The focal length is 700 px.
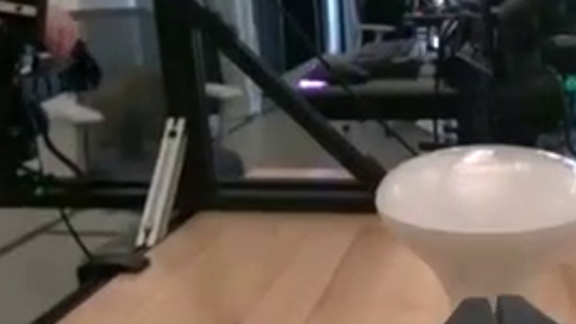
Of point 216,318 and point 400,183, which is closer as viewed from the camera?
point 400,183

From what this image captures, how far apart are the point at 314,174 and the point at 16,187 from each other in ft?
1.161

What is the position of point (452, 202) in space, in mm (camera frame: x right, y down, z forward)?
(66, 16, 272)

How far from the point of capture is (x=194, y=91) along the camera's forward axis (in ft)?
2.618

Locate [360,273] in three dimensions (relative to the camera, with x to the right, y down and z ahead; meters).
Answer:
(0.065, 0.099, 0.615)

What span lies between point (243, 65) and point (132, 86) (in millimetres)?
2251

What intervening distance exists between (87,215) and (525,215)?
0.701 metres

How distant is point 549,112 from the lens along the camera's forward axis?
0.699 meters

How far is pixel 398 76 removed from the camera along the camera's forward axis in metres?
1.312

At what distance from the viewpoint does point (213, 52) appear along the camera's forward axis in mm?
795

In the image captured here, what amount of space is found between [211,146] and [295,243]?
17.9 centimetres

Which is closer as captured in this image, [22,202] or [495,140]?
[495,140]

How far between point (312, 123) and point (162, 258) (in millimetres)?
210

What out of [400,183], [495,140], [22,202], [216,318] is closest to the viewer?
[400,183]

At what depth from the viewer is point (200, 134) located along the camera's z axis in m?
0.812

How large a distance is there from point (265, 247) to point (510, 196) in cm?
45.3

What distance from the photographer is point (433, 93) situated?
125.3cm

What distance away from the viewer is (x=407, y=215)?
269mm

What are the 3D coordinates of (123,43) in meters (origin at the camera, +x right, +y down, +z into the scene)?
(-0.637, -0.470, 3.022)

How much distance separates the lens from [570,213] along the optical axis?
0.829ft

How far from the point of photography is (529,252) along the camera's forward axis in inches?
9.83

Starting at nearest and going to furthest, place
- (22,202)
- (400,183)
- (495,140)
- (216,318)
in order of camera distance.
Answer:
(400,183)
(216,318)
(495,140)
(22,202)
